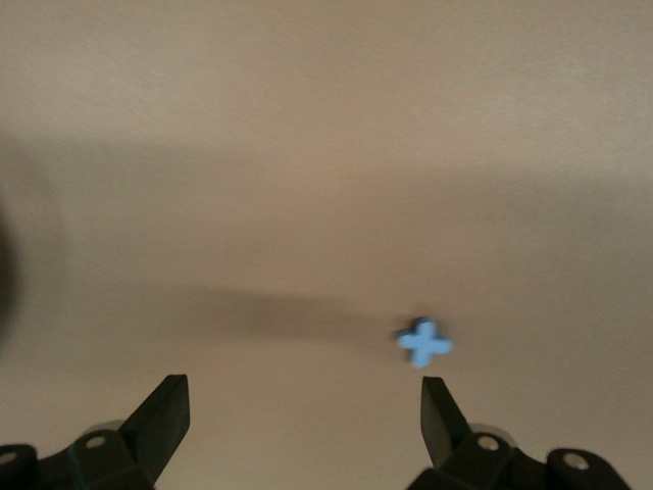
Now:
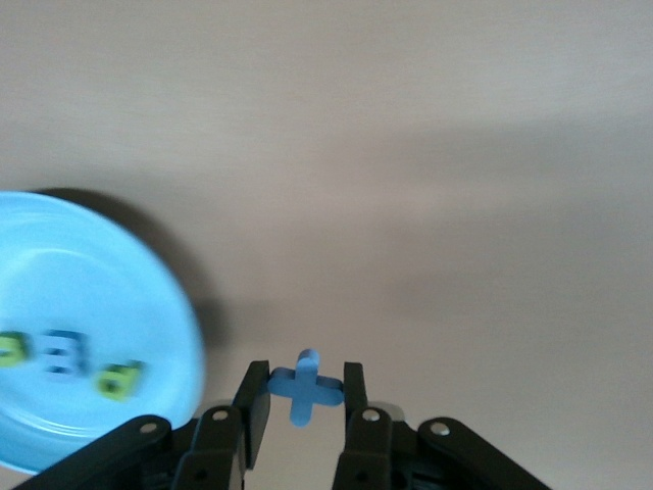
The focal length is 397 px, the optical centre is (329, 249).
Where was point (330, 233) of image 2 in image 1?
[140, 183]
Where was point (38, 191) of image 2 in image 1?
out of view
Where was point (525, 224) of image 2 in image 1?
[353, 207]
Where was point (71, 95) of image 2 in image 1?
out of view
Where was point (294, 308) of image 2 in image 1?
[98, 262]
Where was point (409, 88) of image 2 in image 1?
[234, 33]
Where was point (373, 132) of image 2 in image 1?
[193, 77]
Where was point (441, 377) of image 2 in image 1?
[254, 364]
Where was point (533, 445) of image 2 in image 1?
[350, 456]
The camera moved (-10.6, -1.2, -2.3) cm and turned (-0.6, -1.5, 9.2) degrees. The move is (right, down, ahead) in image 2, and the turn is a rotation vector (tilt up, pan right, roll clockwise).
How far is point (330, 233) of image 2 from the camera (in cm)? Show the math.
Same point in image 1: (140, 183)
Lens distortion: small
With the camera's turn undone = (140, 183) rotated by (0.6, 1.5, -9.2) degrees = (144, 210)
Disparity in x = 144 - 330 = -186 px
Pixels from centre = 144 - 329 = -185 px
Depth = (focal length × move right - pixels from centre × move ahead) / disparity = (397 × (-10.6) - (-185) × (-2.3)) / (-186) = (-4208.2 - 425.5) / (-186) = -4633.7 / (-186) = 24.9 cm
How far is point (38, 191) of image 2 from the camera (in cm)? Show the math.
Same point in image 1: out of view, so can't triangulate
Depth ≈ 24.6 cm
